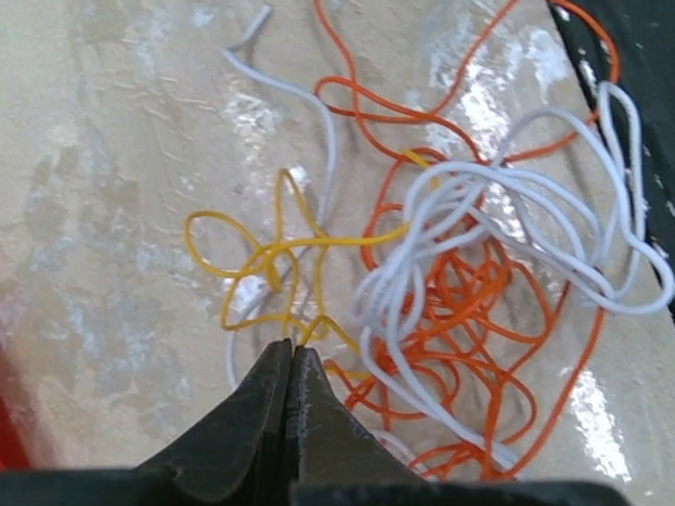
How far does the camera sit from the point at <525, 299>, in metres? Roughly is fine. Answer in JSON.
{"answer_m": 0.21}

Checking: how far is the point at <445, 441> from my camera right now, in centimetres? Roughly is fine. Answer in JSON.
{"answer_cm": 21}

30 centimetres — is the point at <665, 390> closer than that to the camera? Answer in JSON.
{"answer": true}

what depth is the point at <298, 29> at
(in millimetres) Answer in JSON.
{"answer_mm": 225}

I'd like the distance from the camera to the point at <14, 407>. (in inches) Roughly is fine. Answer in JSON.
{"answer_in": 9}

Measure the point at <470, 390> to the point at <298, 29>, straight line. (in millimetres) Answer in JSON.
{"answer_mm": 150}

